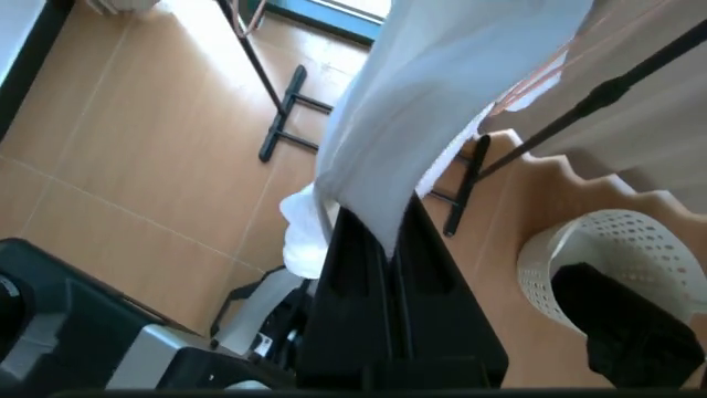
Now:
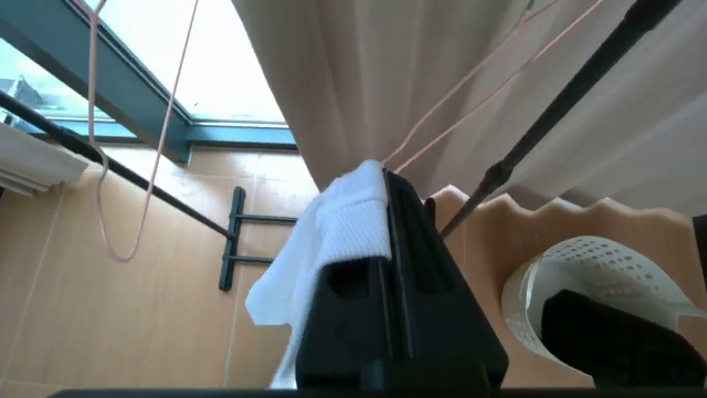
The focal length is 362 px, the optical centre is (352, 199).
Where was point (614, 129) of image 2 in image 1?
out of view
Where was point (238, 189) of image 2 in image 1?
[300, 68]
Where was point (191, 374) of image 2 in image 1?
[215, 225]
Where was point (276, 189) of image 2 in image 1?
[338, 80]
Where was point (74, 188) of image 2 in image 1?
[142, 20]
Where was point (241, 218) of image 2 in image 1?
[296, 97]
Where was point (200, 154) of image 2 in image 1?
[271, 21]
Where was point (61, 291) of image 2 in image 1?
[113, 115]
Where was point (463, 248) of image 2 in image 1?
[502, 192]
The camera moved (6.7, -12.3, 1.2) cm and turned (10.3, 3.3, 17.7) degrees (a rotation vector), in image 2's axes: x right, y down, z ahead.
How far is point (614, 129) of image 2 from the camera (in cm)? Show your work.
Match in image 1: out of view, so can't triangulate
Depth ≈ 81.7 cm
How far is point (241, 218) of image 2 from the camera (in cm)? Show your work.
Match in image 1: (296, 97)
Lens distortion: small
With the camera's turn undone = (296, 97) rotated by (-10.3, -3.3, -17.7) degrees = (258, 187)
Parallax in y = 187 − 218 = -31 px
Pixels from centre = 187 − 199 = -12 px
Depth = (focal length × move down − pixels from centre × move ahead) / parallax = (362 × (-12.3) − (-12) × 1.2) / (-31) = (-4452.6 − (-14.4)) / (-31) = -4438.2 / (-31) = 143.2 cm
